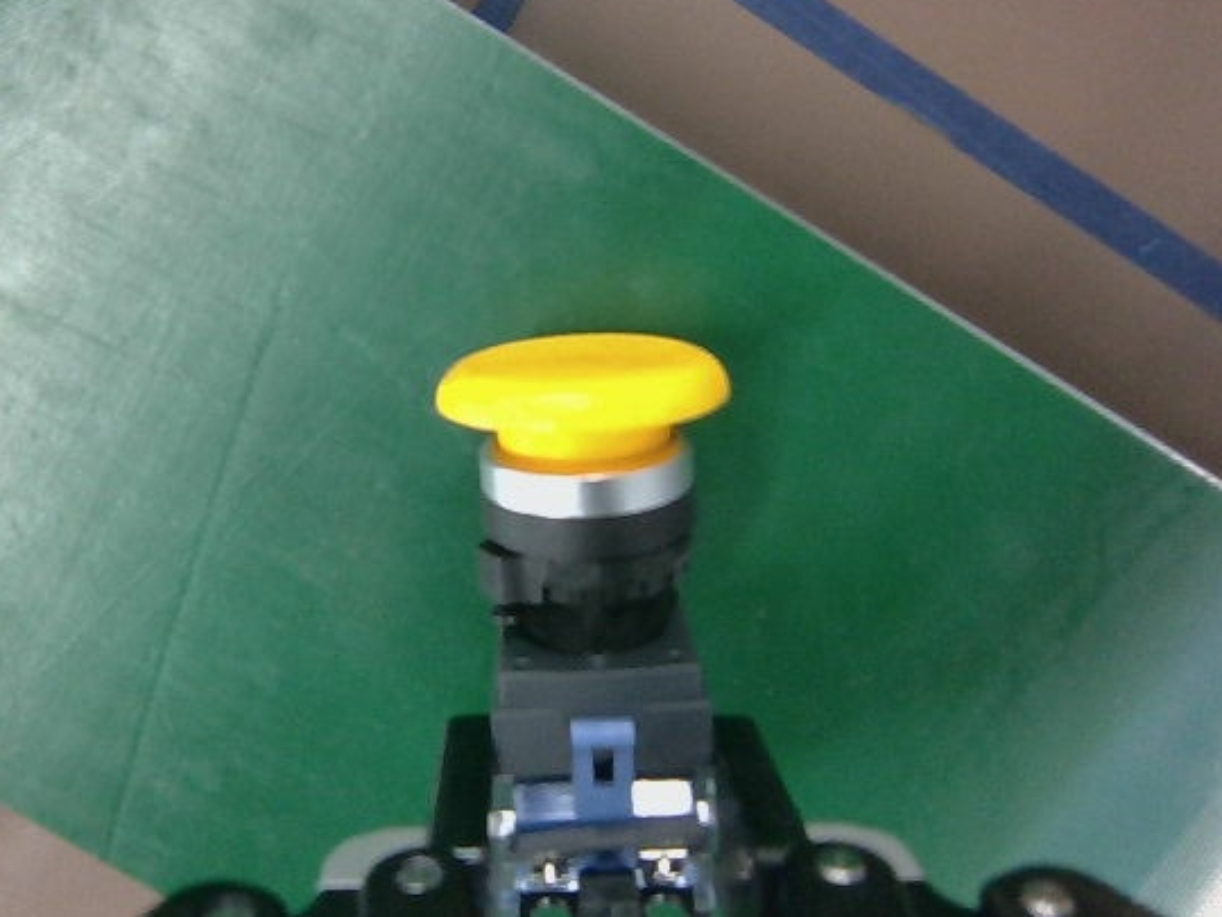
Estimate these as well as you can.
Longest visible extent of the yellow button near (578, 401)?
4.0 cm or so.

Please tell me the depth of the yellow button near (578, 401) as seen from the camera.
Roughly 13.8 cm.

